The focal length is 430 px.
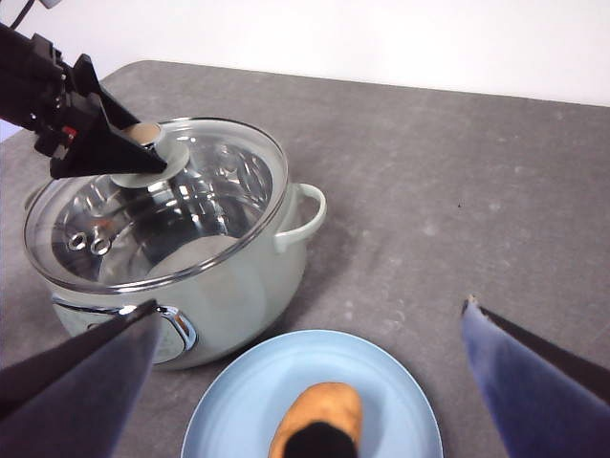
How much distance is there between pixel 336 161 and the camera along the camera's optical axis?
2.047 feet

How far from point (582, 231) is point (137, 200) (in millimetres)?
486

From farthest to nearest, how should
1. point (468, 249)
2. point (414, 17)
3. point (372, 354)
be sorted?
point (414, 17)
point (468, 249)
point (372, 354)

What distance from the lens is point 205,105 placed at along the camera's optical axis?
79.2cm

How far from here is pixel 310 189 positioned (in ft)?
1.29

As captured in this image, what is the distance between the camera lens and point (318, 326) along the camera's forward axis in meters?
0.43

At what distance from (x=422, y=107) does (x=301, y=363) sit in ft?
1.58

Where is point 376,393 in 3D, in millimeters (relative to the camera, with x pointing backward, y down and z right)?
(-373, 142, 62)

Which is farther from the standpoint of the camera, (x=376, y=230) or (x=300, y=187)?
(x=376, y=230)

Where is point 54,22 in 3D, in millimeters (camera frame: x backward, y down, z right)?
(-1015, -482, -585)

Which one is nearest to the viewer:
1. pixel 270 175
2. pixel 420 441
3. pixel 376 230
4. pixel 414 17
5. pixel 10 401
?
pixel 10 401

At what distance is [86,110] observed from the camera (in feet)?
1.01

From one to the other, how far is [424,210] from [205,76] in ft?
1.89

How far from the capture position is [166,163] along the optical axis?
0.37 metres

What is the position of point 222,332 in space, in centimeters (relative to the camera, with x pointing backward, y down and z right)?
(-36.9, 8.8, -7.0)

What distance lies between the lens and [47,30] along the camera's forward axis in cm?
104.3

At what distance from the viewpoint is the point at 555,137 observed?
597mm

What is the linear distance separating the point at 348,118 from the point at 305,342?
1.379 ft

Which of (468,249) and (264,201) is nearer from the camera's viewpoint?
(264,201)

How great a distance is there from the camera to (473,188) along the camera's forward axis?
54.6 cm

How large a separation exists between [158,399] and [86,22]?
3.022 feet

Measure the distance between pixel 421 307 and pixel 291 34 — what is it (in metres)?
0.58
